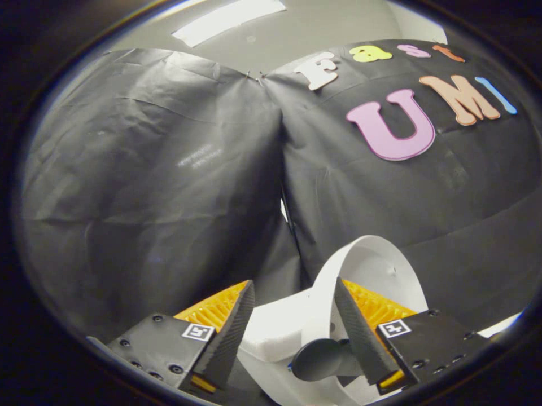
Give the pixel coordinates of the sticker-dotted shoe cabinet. Can't see any sticker-dotted shoe cabinet.
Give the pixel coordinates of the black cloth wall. (157, 180)
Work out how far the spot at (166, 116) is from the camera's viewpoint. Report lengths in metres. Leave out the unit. 0.435
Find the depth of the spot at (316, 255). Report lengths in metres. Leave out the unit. 0.561
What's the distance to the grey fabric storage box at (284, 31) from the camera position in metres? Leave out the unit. No grey fabric storage box in view.
